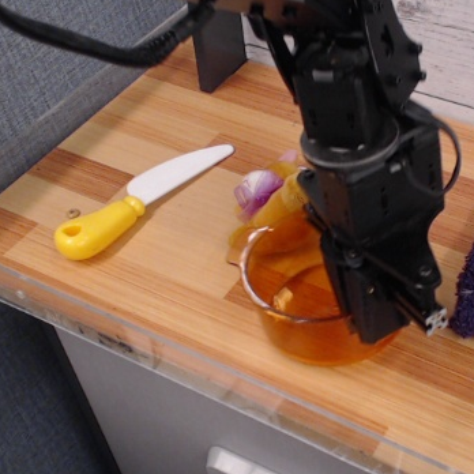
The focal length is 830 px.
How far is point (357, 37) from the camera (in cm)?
31.8
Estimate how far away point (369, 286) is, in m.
0.354
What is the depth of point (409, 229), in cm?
35.0
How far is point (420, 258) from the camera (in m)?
0.336
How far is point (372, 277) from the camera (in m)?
0.352
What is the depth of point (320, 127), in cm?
31.9
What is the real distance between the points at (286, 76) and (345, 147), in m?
0.035
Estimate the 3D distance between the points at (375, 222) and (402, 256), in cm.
1.9
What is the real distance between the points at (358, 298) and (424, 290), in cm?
4.4
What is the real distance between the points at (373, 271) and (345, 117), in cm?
7.5
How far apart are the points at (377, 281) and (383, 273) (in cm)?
0.4
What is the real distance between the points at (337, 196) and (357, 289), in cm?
4.6
